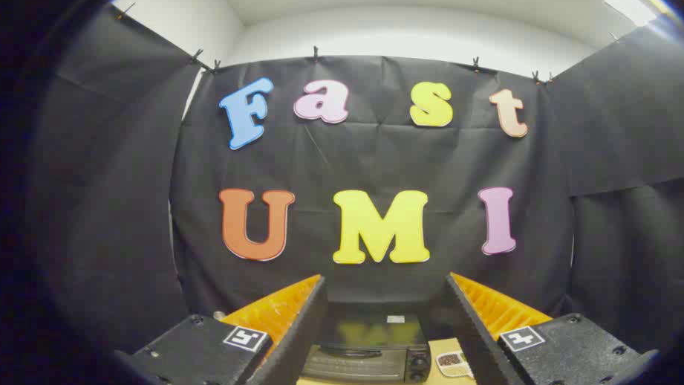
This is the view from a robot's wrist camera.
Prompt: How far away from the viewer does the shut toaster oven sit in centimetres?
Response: Approx. 40.2 centimeters.

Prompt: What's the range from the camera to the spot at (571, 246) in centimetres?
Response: Approx. 67.2 centimeters.

